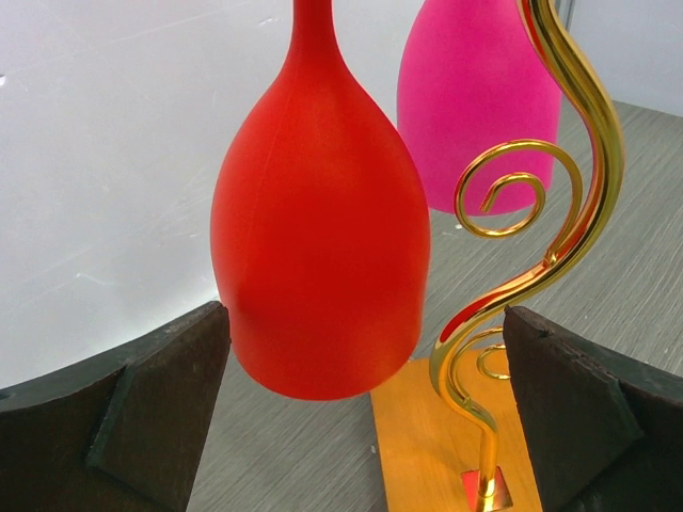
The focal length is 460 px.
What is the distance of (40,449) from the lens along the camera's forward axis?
0.222 ft

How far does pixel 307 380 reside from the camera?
0.473 ft

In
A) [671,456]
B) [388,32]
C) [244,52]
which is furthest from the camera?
[388,32]

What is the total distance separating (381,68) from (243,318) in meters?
0.44

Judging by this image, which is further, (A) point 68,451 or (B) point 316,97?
(B) point 316,97

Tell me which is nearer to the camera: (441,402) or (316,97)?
(316,97)

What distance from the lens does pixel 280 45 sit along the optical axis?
16.26 inches

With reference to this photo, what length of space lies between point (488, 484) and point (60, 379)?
246 mm

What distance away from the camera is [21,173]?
325 millimetres

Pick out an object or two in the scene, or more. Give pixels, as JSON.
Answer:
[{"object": "inverted red wine glass", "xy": [321, 235]}]

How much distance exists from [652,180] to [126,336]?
1.937ft

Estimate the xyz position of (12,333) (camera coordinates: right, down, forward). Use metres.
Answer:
(-0.249, 0.059, 0.364)

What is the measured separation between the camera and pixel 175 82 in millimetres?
368

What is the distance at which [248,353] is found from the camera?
147 millimetres

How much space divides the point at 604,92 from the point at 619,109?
0.67 metres

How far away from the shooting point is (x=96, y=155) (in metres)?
0.35

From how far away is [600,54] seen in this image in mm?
672

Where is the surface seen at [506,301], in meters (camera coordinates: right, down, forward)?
(0.057, 0.016, 0.155)
